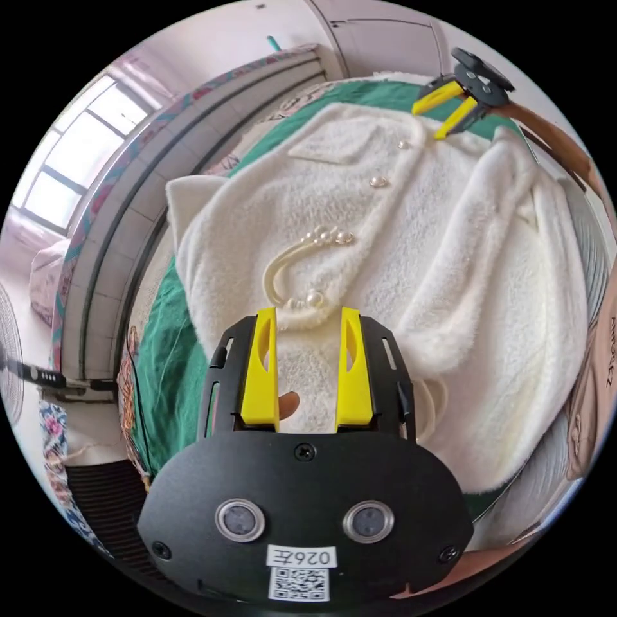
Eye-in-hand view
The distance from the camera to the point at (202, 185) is 11.0 inches.
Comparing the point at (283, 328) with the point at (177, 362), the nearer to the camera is the point at (283, 328).
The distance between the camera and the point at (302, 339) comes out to 8.8 inches.
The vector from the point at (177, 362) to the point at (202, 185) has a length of 15.1 inches.
